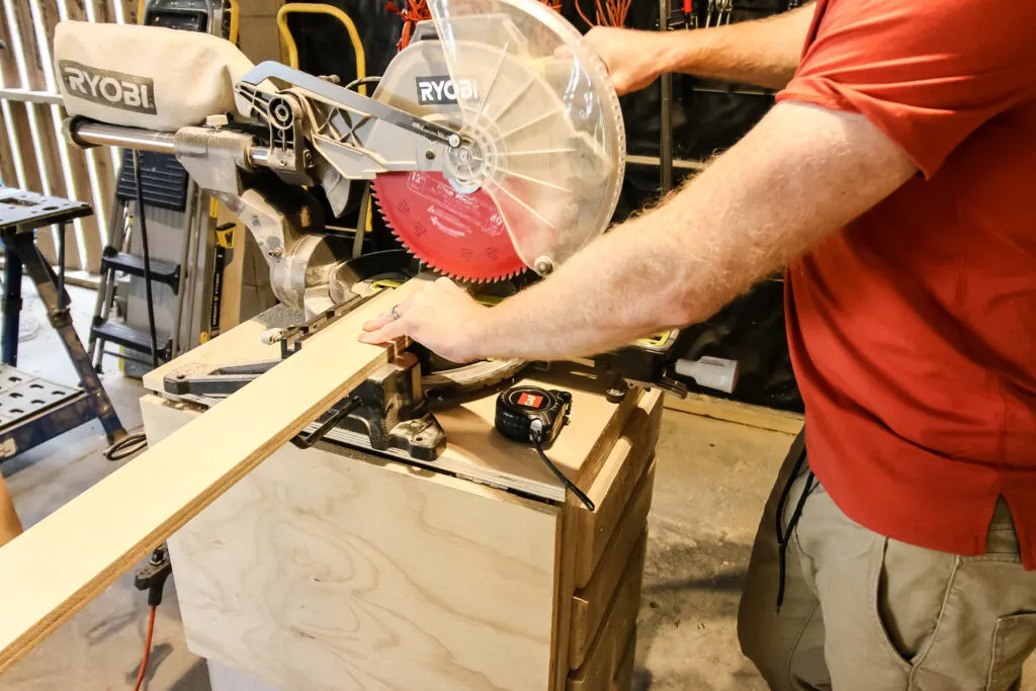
The metal workbench leg at (66, 331) lies at roughly 204.8 cm from the camera.
Point (652, 253) lies at roughly 86.3 cm from the camera.
Point (981, 42) lies at roughly 74.0 cm from the camera.
Point (364, 451) lies at roughly 111.1 cm from the camera.
